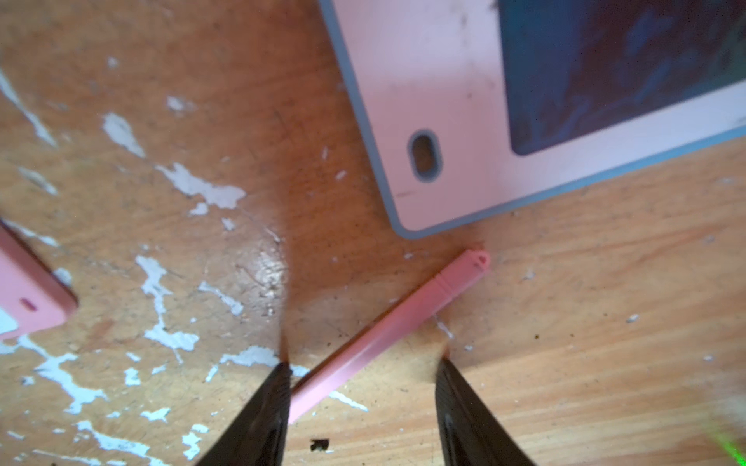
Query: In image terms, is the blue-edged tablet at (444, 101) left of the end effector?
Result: No.
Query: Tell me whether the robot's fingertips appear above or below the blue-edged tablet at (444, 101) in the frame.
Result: Below.
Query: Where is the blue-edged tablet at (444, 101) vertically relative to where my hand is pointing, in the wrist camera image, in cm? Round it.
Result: up 9
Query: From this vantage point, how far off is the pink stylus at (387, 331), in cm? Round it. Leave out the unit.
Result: 9
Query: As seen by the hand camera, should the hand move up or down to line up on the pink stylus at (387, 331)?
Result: up
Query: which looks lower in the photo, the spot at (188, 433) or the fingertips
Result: The spot at (188, 433).
